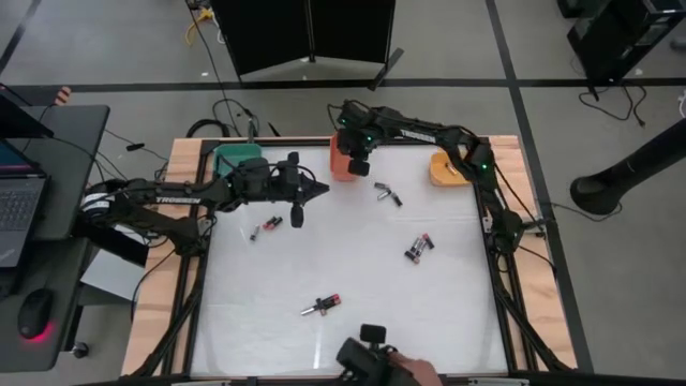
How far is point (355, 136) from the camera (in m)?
0.997
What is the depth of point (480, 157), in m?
0.778
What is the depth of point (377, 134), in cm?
87.4
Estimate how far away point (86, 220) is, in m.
0.680
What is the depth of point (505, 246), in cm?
93.8
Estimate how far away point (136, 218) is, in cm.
76.1
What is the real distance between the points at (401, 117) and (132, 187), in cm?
61.9
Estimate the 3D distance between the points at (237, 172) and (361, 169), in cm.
39.1
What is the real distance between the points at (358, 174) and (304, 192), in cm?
24.0
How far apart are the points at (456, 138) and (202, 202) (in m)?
0.594
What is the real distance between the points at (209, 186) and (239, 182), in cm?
7.3
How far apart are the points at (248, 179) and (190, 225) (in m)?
0.287
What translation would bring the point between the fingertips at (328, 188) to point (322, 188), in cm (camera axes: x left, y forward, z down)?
1.7, 0.4, 0.0
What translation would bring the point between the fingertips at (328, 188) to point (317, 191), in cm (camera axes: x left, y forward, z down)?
2.6, -2.1, 0.8
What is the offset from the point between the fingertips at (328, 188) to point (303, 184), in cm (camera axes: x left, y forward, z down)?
6.2, -1.0, -0.8
